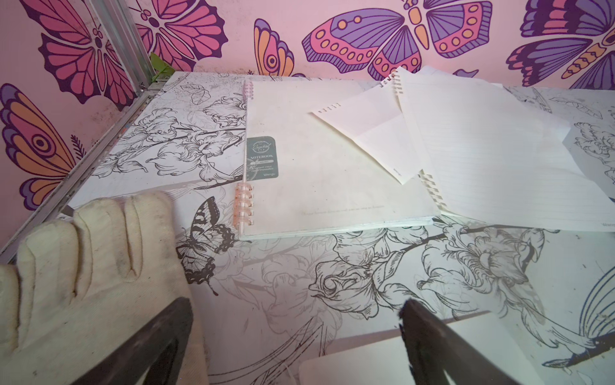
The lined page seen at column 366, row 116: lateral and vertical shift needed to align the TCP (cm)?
I'd say 9.5 cm to the right and 3.7 cm up.
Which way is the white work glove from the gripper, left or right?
Should be left.
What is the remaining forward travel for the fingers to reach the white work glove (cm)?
The white work glove is 4.7 cm ahead.
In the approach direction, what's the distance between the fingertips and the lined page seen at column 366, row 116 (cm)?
Roughly 24.5 cm ahead of the tips.
